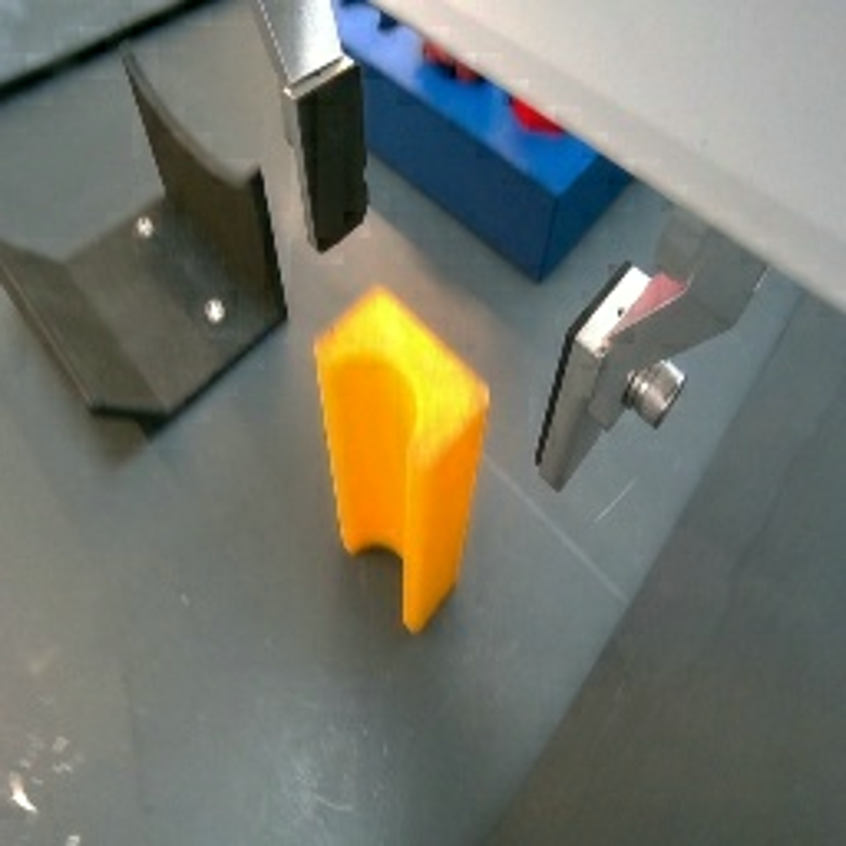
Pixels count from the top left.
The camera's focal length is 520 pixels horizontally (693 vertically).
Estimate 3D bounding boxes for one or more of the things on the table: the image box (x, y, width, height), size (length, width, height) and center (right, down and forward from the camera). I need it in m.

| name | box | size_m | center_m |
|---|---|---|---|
| orange plastic block | [314, 288, 175, 343] | [0.049, 0.030, 0.100] | [-0.008, 0.019, 0.191] |

